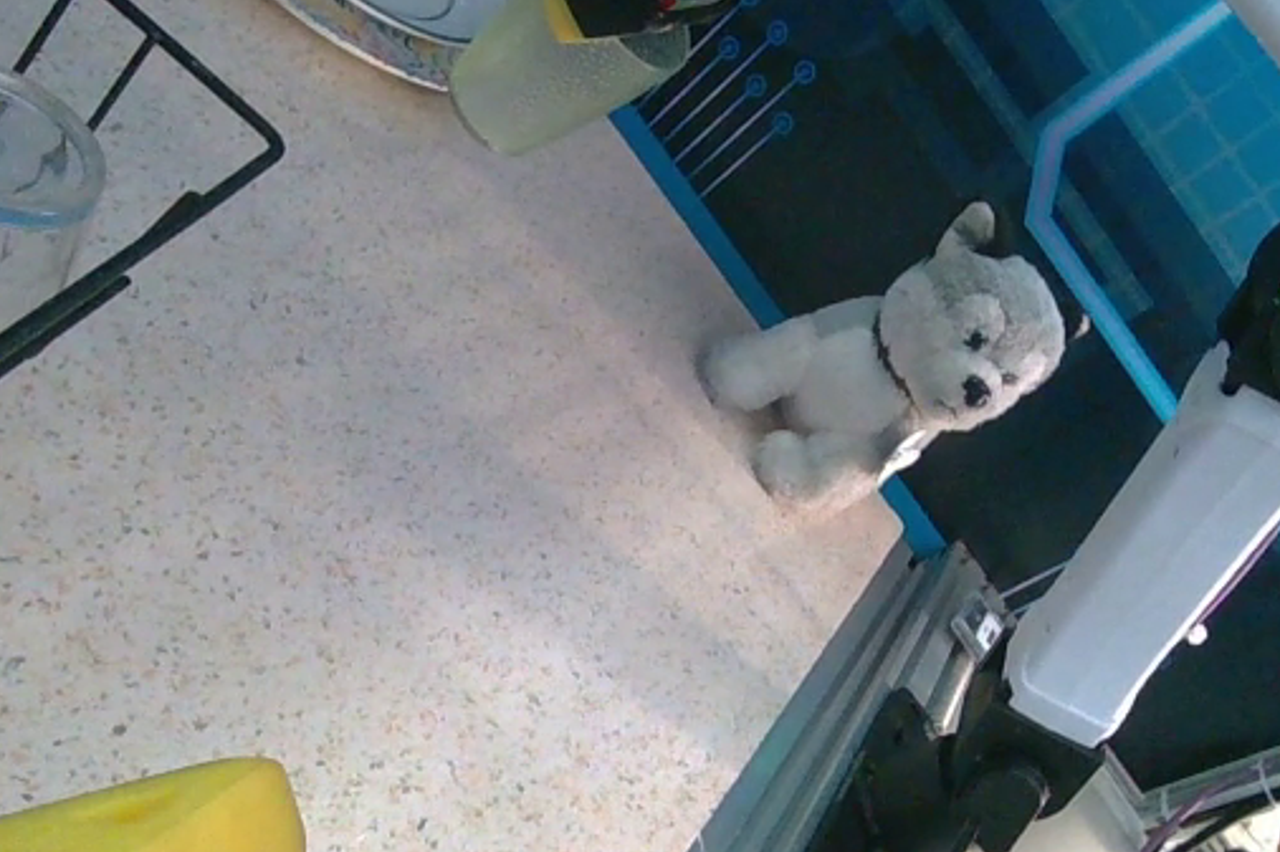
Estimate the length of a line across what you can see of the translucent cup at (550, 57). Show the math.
Real size: about 6.9 cm
Opposite edges: (499, 16), (613, 109)
Size in pixels = sqrt((613 - 499)^2 + (109 - 16)^2) = 147 px
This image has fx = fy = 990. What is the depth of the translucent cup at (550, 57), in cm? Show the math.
Depth = focal length * real size / size in pixels = 990 * 6.9 / 147 = 46.5 cm
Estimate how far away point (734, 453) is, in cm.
66.3
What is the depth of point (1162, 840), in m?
0.817
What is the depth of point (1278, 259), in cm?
39.0
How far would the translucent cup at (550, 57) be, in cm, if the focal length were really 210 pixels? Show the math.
Depth = focal length * real size / size in pixels = 210 * 6.9 / 147 = 9.9 cm
